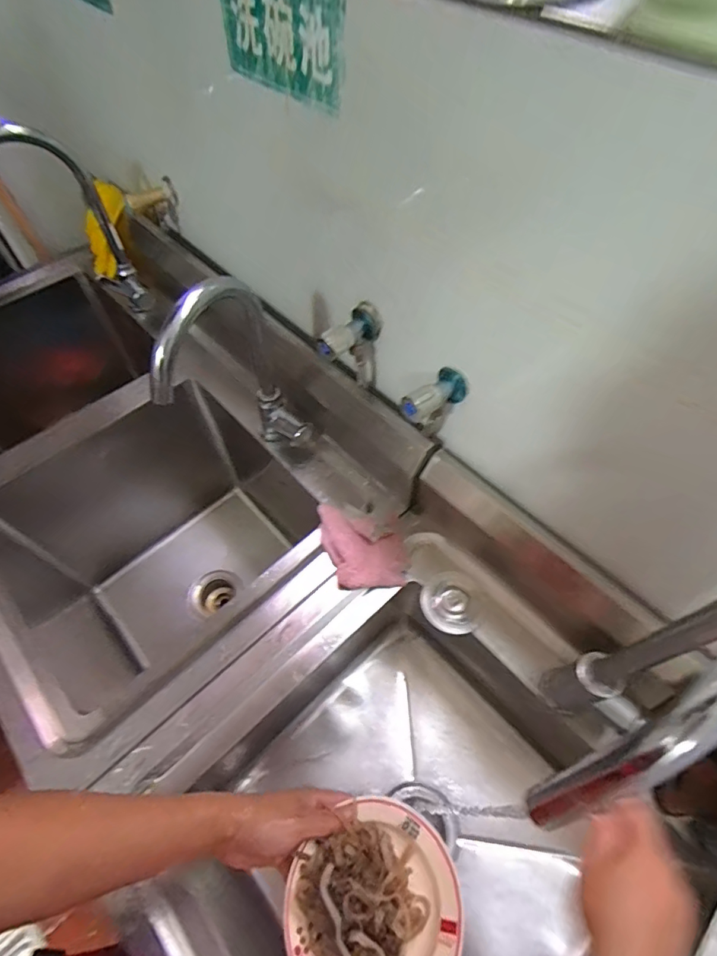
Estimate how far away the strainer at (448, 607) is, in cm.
62.9
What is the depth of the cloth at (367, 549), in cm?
66.5
